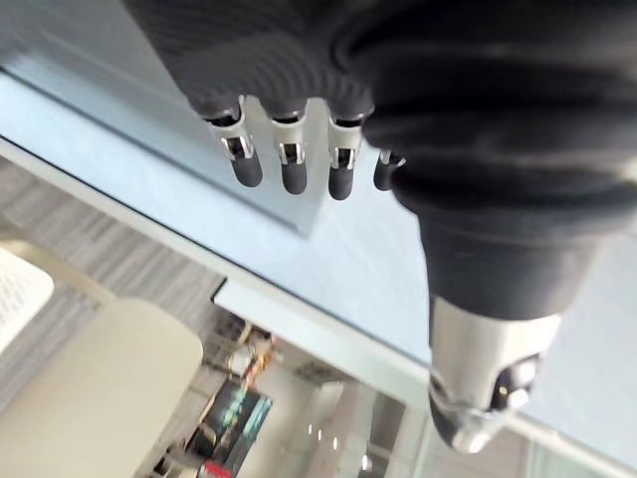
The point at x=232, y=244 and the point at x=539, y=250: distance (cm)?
About 47.8 cm, straight-line.

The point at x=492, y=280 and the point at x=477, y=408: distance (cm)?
About 6.9 cm, straight-line.

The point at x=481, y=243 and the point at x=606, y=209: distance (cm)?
About 2.7 cm, straight-line.

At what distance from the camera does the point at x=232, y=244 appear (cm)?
About 50.6 cm.

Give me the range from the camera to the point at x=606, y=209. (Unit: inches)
2.7 in.

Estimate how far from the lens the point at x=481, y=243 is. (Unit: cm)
I'd estimate 8.3 cm.

